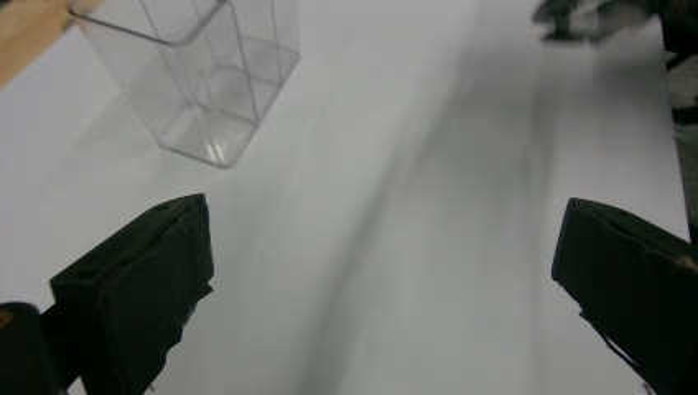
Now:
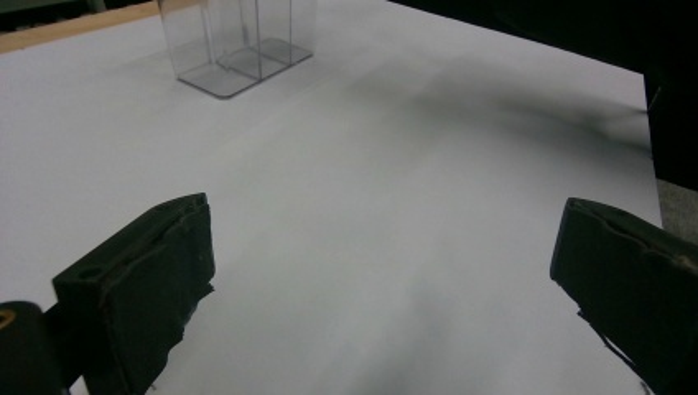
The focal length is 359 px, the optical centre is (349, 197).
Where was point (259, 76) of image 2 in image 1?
[254, 115]
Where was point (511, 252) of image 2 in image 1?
[563, 311]
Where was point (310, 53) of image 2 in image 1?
[296, 54]
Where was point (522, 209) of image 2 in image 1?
hidden
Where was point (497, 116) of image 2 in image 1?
[520, 112]
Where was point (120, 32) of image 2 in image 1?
[50, 69]
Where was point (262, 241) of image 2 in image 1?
[342, 367]
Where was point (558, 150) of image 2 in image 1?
[586, 152]
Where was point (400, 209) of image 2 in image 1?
[456, 286]
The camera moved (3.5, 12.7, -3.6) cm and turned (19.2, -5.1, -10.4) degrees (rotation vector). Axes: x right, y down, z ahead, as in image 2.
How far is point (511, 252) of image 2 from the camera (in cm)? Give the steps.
Match in image 1: (563, 311)
Lens distortion: small
Without the rotation = (563, 311) rotated by (-19.2, 5.1, 10.4) degrees = (619, 536)
Shift in y = 536 − 252 = 284 px
Pixels from centre = 536 − 197 = 339 px
Depth = (focal length × move down − pixels from centre × move ahead) ÷ shift = (359 × 12.7 − 339 × (-3.6)) ÷ 284 = (4559.3 − (-1220.4)) ÷ 284 = 5779.7 ÷ 284 = 20.4 cm
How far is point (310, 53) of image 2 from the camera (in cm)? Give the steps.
Match in image 1: (296, 54)
Lens distortion: small
Without the rotation = (296, 54) rotated by (-19.2, 5.1, 10.4) degrees = (345, 177)
Shift in y = 177 − 53 = 124 px
Pixels from centre = 177 − 197 = -20 px
Depth = (focal length × move down − pixels from centre × move ahead) ÷ shift = (359 × 12.7 − (-20) × (-3.6)) ÷ 124 = (4559.3 − 72) ÷ 124 = 4487.3 ÷ 124 = 36.2 cm
